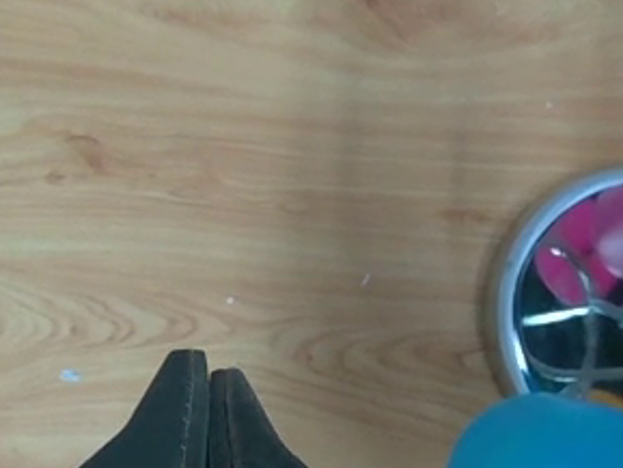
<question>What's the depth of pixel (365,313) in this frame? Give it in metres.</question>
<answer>Approximately 0.441 metres.</answer>
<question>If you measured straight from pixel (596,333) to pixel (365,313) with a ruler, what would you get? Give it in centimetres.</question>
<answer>About 10.4 centimetres.</answer>
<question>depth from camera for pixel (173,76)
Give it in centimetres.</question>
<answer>44.9 centimetres or so.</answer>
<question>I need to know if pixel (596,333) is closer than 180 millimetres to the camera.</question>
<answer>Nope</answer>
